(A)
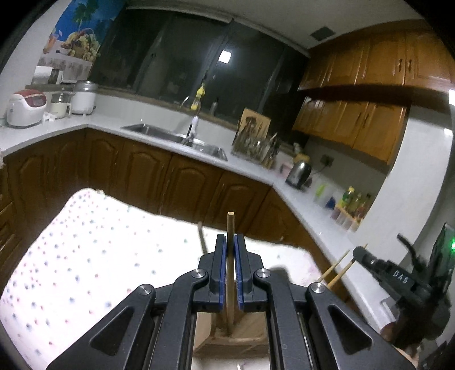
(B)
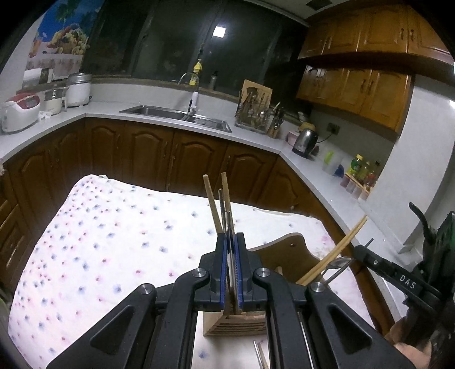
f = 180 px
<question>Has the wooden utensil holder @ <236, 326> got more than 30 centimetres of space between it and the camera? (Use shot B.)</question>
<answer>No.</answer>
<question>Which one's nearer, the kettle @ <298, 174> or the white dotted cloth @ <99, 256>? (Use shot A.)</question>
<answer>The white dotted cloth.</answer>
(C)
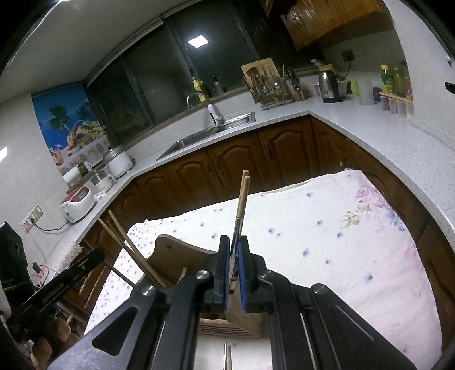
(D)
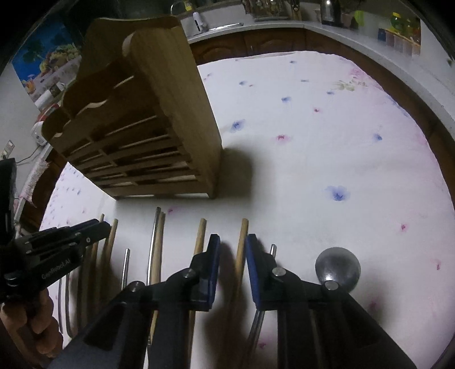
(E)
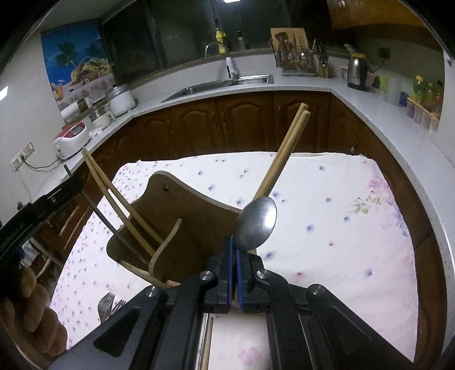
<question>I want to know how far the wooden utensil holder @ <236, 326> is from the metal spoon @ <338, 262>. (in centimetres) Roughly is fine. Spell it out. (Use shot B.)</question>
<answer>Fifteen centimetres.</answer>
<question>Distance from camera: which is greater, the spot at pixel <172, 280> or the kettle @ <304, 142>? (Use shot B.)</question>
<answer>The kettle @ <304, 142>.</answer>
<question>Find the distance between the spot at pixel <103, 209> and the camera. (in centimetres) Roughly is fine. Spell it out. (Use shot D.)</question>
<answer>Nineteen centimetres.</answer>
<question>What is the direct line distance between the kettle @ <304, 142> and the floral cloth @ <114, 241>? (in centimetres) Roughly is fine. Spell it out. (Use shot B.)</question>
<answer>One hundred thirty centimetres.</answer>
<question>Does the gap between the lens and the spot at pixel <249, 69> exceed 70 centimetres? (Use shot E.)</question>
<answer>Yes.</answer>
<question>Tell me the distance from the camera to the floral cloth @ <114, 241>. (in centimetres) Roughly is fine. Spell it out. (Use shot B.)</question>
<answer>Twenty-eight centimetres.</answer>
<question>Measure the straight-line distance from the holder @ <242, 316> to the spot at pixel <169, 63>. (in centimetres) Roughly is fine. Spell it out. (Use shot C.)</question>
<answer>Two hundred three centimetres.</answer>
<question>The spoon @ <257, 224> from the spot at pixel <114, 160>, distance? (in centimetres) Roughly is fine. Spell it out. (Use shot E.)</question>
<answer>One hundred twenty-nine centimetres.</answer>
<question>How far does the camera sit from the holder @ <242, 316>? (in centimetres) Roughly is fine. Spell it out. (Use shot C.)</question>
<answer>Fifteen centimetres.</answer>
